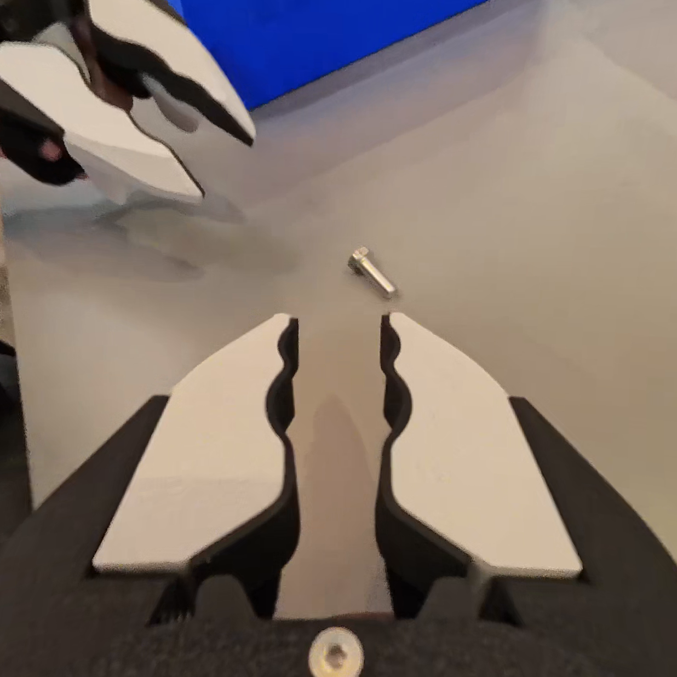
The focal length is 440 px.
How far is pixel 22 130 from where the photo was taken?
0.637 ft

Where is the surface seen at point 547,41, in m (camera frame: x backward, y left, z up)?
(-0.313, -0.146, 0.206)

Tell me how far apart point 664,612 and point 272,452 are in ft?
0.200

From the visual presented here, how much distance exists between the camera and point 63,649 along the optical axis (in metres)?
0.052

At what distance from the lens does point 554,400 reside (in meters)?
0.196

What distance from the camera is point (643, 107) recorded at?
0.268 meters

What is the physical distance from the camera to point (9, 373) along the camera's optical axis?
0.338 meters

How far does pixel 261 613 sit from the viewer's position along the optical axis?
176mm

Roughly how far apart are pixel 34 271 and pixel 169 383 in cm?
14.4

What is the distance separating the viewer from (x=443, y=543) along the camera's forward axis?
6.4cm

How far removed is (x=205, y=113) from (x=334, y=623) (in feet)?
0.754

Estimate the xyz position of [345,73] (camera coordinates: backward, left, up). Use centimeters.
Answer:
(-33.9, -0.6, 19.8)

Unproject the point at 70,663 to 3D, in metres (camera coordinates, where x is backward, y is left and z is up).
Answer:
(-0.051, 0.031, -0.039)

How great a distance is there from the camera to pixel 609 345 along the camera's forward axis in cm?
20.3

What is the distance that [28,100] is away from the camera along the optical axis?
18.1 centimetres
